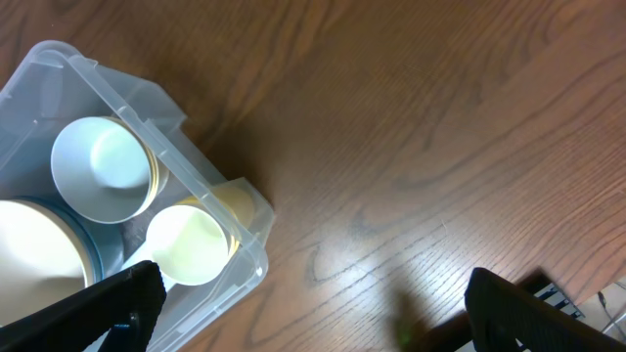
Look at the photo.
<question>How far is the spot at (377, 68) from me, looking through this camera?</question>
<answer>35.8 cm</answer>
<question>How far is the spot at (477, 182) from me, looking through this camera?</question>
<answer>36.9 cm</answer>
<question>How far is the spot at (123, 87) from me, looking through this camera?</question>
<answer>29.8 cm</answer>
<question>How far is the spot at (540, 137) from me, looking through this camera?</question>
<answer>35.0 cm</answer>
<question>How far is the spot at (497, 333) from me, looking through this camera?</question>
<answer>8.2 cm</answer>
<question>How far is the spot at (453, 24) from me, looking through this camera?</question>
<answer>33.9 cm</answer>
